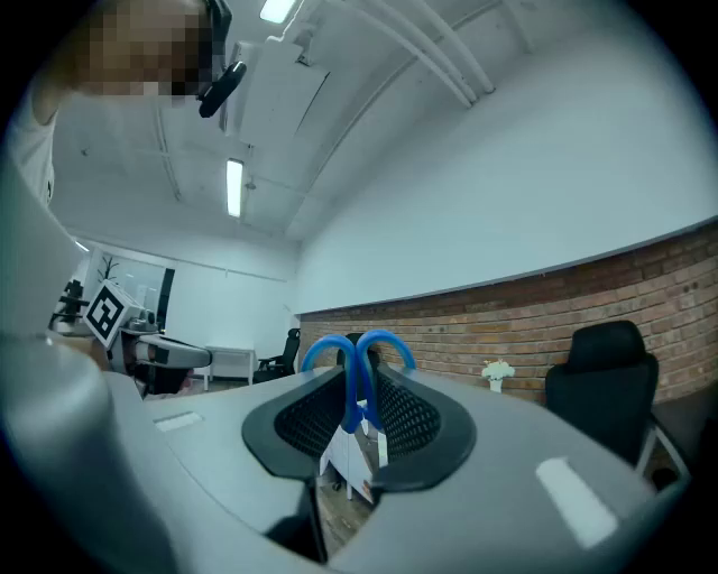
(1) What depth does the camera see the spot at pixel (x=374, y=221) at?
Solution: 62.1 in.
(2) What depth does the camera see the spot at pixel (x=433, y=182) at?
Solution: 41.8 in.
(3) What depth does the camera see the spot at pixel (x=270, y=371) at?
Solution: 84.9 in.
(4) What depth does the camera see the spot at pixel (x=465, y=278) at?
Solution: 31.7 in.
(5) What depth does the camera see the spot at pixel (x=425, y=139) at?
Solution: 45.7 in.
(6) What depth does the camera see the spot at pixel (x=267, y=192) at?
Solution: 94.3 in.
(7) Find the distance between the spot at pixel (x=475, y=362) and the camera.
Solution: 30.6 in.
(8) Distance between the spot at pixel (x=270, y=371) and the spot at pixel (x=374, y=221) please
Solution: 96.9 in.
